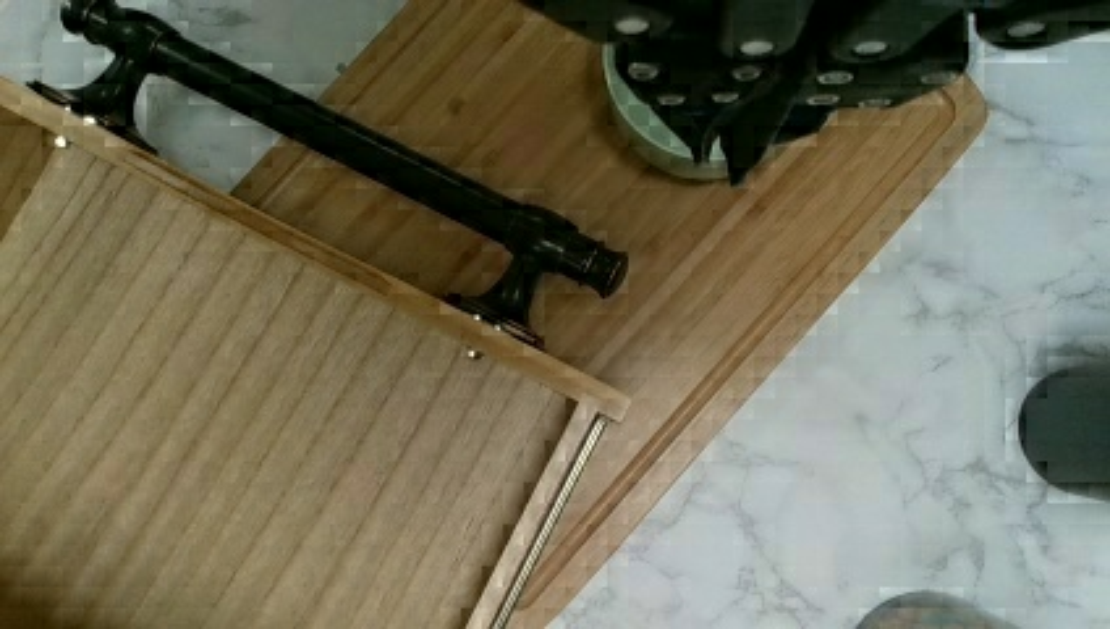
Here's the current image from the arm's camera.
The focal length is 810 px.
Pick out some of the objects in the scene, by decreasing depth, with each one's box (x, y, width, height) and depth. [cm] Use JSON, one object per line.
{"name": "wooden cutting board", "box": [236, 0, 751, 626], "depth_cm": 44.7}
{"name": "wooden cutting board", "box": [0, 79, 628, 550], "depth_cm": 43.4}
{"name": "gray round object", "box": [602, 45, 126, 136], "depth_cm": 40.3}

